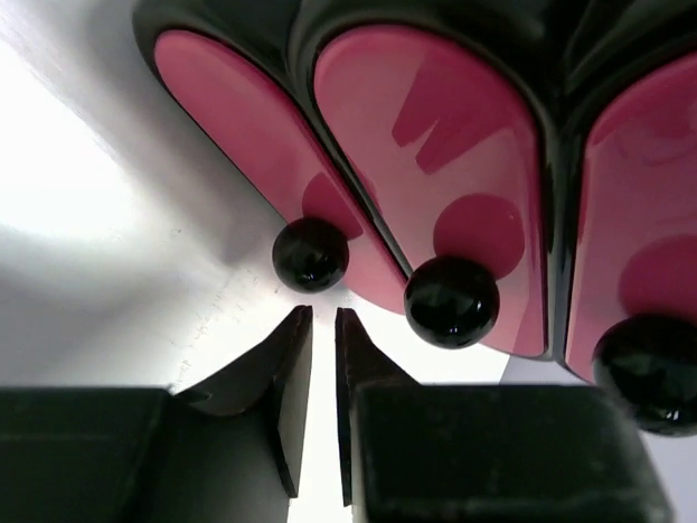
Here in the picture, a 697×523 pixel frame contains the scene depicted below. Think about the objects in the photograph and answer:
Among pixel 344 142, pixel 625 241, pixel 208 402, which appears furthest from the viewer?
pixel 344 142

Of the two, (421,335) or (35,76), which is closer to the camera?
(35,76)

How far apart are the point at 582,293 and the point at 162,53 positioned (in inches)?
5.36

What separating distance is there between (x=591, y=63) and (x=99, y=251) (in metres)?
0.14

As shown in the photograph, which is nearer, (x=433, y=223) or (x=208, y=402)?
(x=208, y=402)

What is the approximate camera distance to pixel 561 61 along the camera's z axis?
69 mm

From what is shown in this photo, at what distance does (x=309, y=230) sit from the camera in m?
0.17

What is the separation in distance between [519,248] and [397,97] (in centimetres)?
5.6

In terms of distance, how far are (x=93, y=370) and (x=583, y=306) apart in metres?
0.16

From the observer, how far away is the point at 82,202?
132mm

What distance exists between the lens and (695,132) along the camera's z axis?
0.07 m

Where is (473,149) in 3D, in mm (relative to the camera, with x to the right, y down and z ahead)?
(27, -24, 95)

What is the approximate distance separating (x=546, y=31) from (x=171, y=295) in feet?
0.49

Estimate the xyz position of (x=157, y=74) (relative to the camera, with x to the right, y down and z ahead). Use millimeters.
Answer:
(-59, -58, 134)

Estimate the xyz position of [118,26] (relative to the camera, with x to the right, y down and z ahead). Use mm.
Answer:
(-68, -69, 127)

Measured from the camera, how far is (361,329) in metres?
0.12

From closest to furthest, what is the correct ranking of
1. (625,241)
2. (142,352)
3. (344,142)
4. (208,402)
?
1. (208,402)
2. (625,241)
3. (344,142)
4. (142,352)

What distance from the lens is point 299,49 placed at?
95 mm

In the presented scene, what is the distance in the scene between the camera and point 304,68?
0.10 meters

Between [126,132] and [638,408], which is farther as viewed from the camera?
[126,132]

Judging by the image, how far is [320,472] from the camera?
0.31m

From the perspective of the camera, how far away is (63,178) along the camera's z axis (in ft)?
0.41

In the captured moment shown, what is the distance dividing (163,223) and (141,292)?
0.03 m
